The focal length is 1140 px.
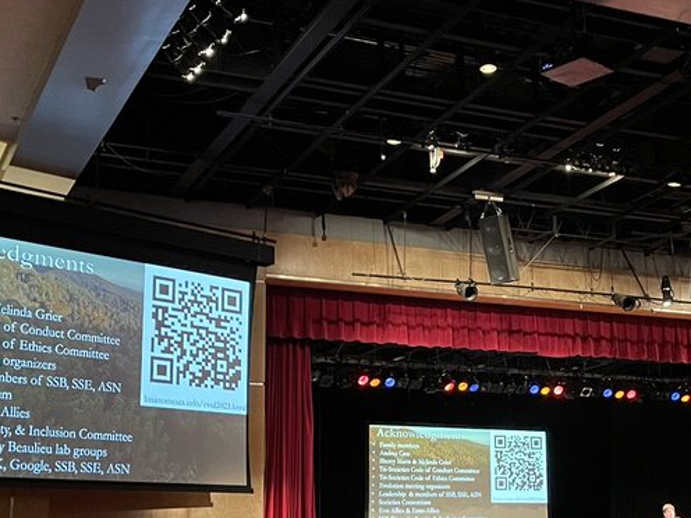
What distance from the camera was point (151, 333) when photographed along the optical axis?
10.2 metres

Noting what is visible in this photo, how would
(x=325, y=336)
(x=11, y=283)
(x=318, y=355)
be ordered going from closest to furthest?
(x=11, y=283), (x=325, y=336), (x=318, y=355)

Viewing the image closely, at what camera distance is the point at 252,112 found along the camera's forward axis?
10.4m

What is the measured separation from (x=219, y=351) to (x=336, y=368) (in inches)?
233

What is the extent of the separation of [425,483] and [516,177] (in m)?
6.13

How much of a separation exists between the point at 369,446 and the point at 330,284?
3.96 metres

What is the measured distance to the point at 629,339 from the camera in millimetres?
14907

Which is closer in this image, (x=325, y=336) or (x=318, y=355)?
(x=325, y=336)

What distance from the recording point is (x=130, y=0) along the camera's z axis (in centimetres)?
714

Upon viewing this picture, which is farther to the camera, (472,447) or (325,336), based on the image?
(472,447)

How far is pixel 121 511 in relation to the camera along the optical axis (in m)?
11.8

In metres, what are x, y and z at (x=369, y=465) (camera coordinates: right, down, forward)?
(0.36, 3.00, 16.40)

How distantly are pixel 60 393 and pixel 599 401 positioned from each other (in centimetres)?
1292

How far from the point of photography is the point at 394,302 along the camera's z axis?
45.7 ft

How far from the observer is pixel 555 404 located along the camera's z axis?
1999 cm

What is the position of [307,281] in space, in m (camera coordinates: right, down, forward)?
(-0.41, 0.28, 13.29)

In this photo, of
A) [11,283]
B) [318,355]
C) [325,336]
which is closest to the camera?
[11,283]

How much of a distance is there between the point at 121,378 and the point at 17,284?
116 centimetres

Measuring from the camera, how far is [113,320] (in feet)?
32.5

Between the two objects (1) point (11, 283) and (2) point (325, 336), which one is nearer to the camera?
(1) point (11, 283)

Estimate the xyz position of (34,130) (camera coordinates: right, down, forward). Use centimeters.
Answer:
(-238, -98, 936)

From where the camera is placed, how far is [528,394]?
1752 centimetres

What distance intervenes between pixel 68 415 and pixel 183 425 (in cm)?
117
